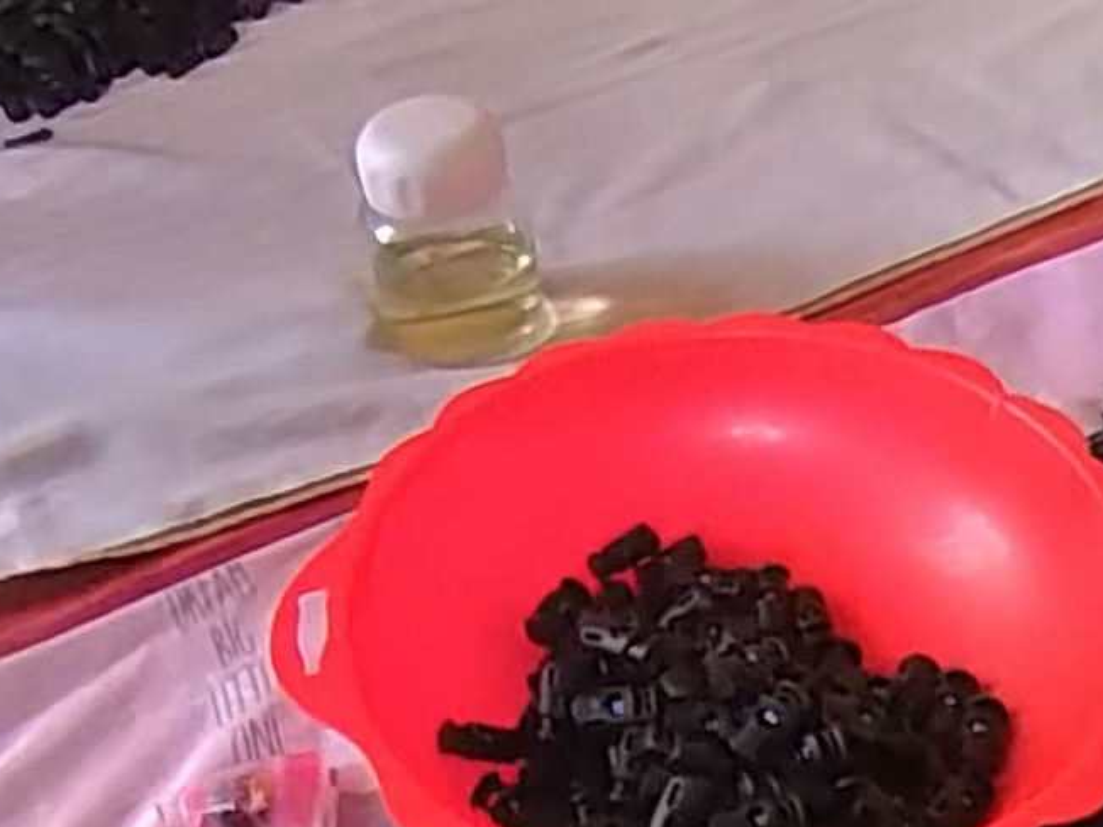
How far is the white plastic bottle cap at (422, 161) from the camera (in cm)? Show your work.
Endpoints: (354, 164), (508, 164)
Actual span ≈ 6.6 cm
Span in pixels = 508 - 354 = 154 px
Focal length ≈ 1350 px
Depth = focal length * actual span / span in pixels = 1350 * 6.6 / 154 = 57.9 cm
